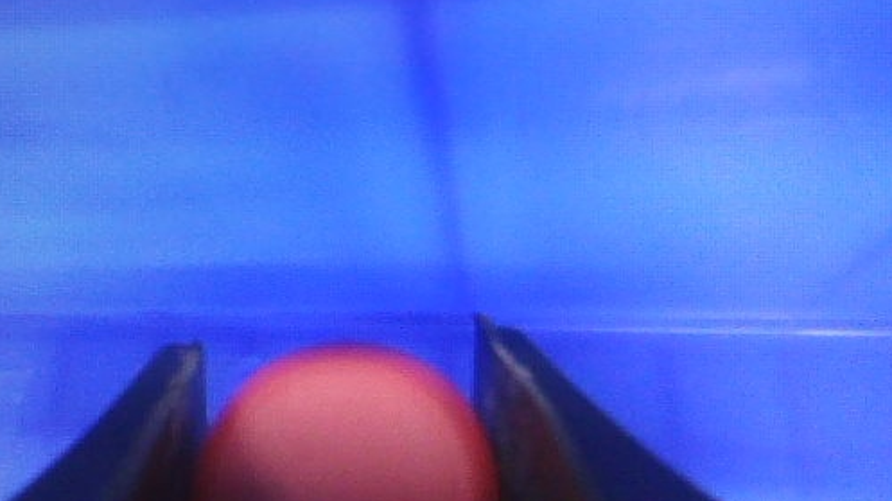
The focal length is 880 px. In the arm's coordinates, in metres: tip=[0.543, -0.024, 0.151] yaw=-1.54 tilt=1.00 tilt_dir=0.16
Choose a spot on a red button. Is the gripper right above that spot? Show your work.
Red button: pixel (349, 478)
Spot straight below the gripper: (340, 402)
Gap right in the image ≈ 0.004 m
Gap up in the image ≈ -0.015 m
Image right, in the arm's axes = (cos(yaw), sin(yaw)) = (cos(-1.54), sin(-1.54)) = (0.031, -1.000)
Image up, in the arm's axes = (-sin(yaw), cos(yaw)) = (1.000, 0.031)
Move = gap right × image right + gap up × image up = 0.004 × (0.031, -1.000) + (-0.015) × (1.000, 0.031) = (-0.015, -0.004) m
Goal = tip + move = (0.543, -0.024) + (-0.015, -0.004) = (0.528, -0.028) m
Distance to move = √((-0.015)² + (-0.004)²) = 0.016 m
Lined up (within 0.02 m)? 0.016 < 0.02, so yes
